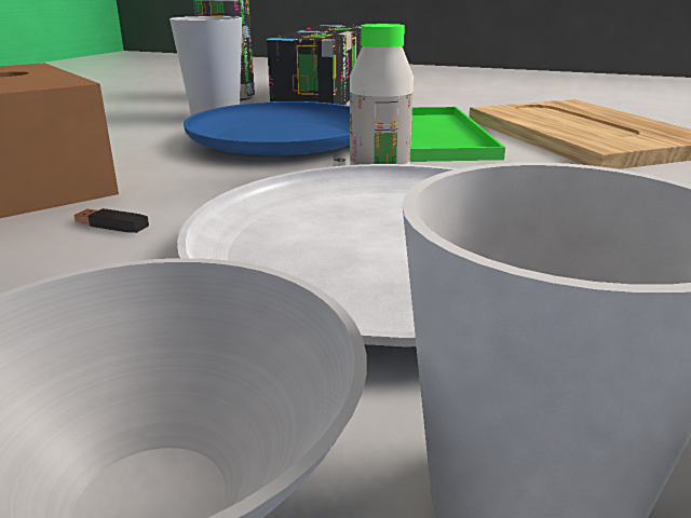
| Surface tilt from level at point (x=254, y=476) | 48° |
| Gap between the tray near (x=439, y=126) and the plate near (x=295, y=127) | 1.4 cm |
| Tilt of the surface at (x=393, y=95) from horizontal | 89° |
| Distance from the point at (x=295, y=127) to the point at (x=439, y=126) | 14.7 cm |
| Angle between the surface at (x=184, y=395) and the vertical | 42° |
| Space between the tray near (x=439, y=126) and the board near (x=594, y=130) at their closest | 1.0 cm |
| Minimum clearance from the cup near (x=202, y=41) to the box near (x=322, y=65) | 2.6 cm |
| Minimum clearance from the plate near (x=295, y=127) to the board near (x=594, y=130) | 12.4 cm |
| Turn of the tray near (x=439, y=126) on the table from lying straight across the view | 86° |
